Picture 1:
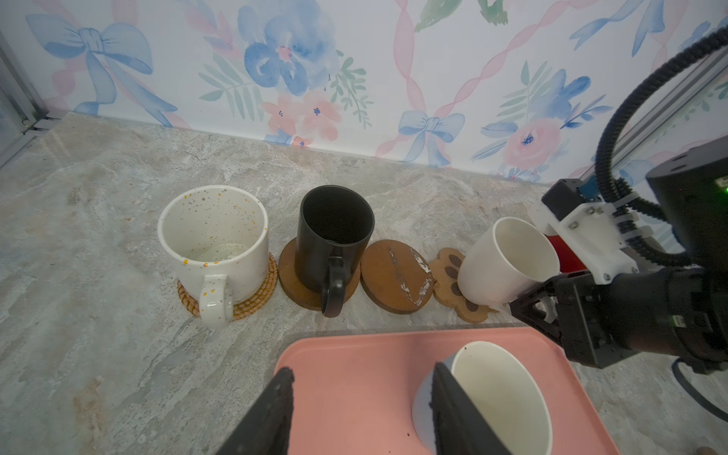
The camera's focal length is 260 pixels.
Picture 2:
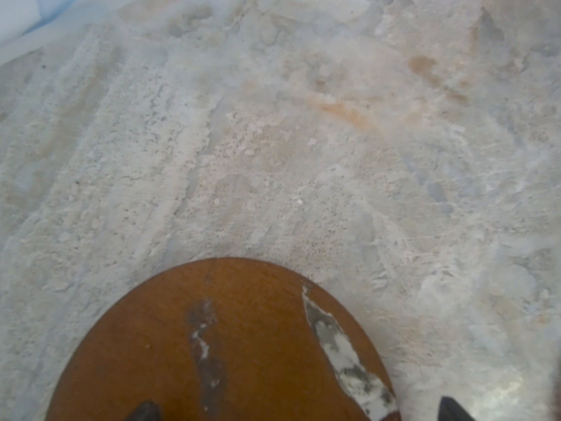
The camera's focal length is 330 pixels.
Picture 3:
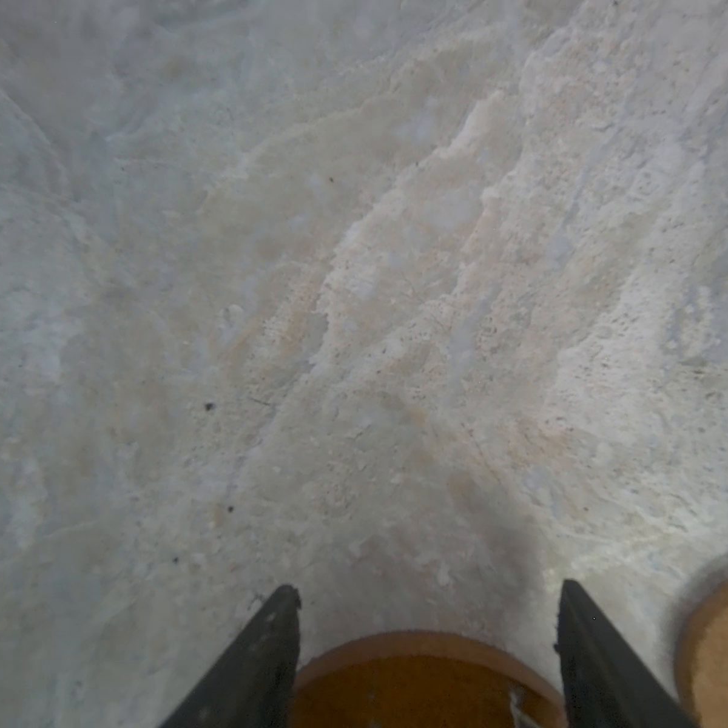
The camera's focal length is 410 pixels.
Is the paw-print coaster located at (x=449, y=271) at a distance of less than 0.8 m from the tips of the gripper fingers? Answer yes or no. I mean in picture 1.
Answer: Yes.
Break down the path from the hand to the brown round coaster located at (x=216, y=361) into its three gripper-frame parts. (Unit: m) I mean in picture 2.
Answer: Left by 0.021 m, up by 0.016 m, forward by 0.004 m.
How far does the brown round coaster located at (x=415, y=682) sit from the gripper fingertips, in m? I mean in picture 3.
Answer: 0.016 m.
